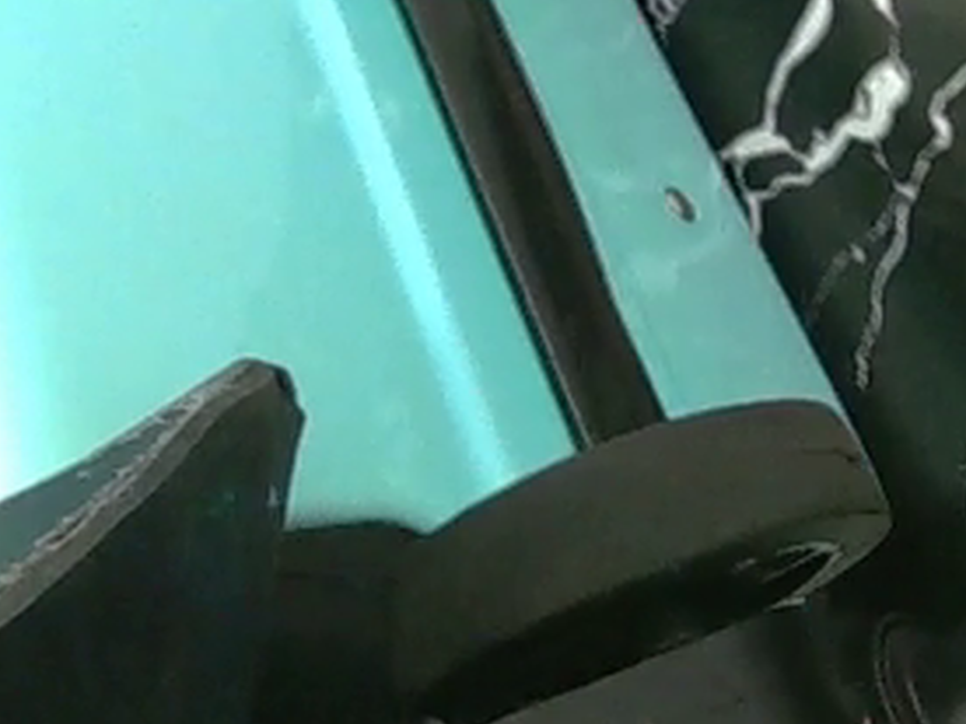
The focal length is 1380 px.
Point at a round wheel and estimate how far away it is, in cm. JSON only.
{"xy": [694, 526], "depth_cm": 14.7}
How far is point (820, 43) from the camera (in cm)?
34.8
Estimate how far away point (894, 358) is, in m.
0.327
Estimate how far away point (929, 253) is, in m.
0.326
